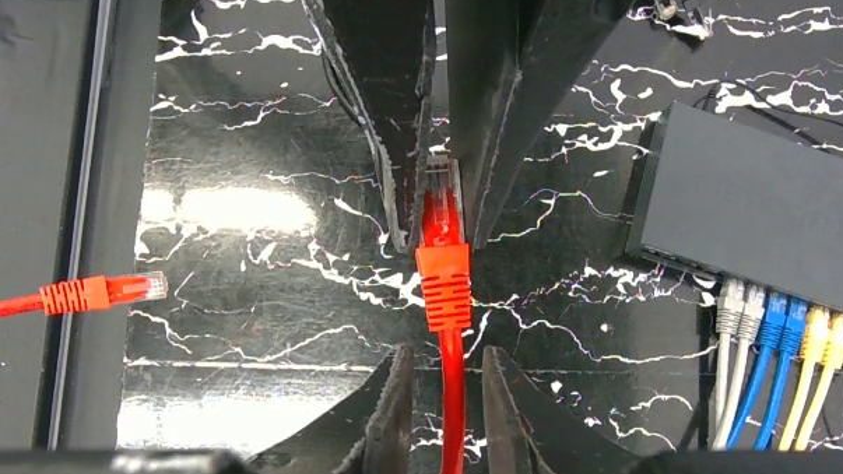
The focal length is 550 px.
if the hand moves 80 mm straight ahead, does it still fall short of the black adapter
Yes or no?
yes
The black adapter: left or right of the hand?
right
